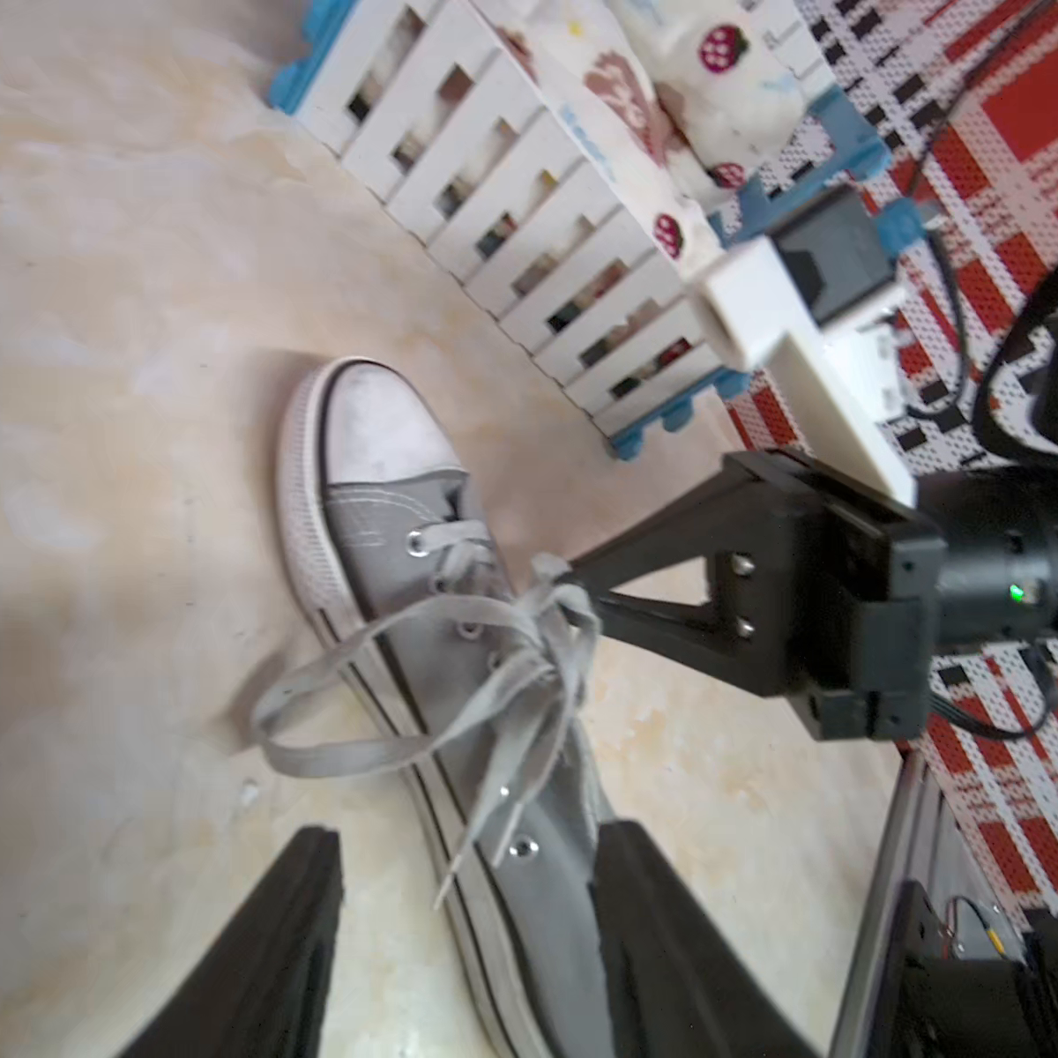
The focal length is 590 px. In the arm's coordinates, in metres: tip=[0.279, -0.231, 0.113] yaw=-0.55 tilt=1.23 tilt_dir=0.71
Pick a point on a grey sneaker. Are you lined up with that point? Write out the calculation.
Grey sneaker: at (463, 663)
Spot straight below the gripper: (218, 913)
Gap right in the image ≈ 0.046 m
Gap up in the image ≈ 0.065 m
Image right, in the arm's axes = (cos(yaw), sin(yaw)) = (cos(-0.55), sin(-0.55)) = (0.853, -0.523)
Image up, in the arm's axes = (-sin(yaw), cos(yaw)) = (0.523, 0.853)
Move = gap right * image right + gap up * image up = 0.046 * (0.853, -0.523) + 0.065 * (0.523, 0.853) = (0.073, 0.031) m
Goal = tip + move = (0.279, -0.231) + (0.073, 0.031) = (0.352, -0.200) m
Length of the move = sqrt(0.073^2 + 0.031^2) = 0.079 m
Lined up (within 0.02 m)? 0.079 >= 0.02, so no
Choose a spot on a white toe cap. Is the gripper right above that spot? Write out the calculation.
White toe cap: at (386, 443)
Spot straight below the gripper: (218, 913)
Gap right in the image ≈ 0.009 m
Gap up in the image ≈ 0.131 m
Image right, in the arm's axes = (cos(yaw), sin(yaw)) = (cos(-0.55), sin(-0.55)) = (0.853, -0.523)
Image up, in the arm's axes = (-sin(yaw), cos(yaw)) = (0.523, 0.853)
Move = gap right * image right + gap up * image up = 0.009 * (0.853, -0.523) + 0.131 * (0.523, 0.853) = (0.076, 0.107) m
Goal = tip + move = (0.279, -0.231) + (0.076, 0.107) = (0.355, -0.124) m
Length of the move = sqrt(0.076^2 + 0.107^2) = 0.131 m
Lined up (within 0.02 m)? 0.131 >= 0.02, so no
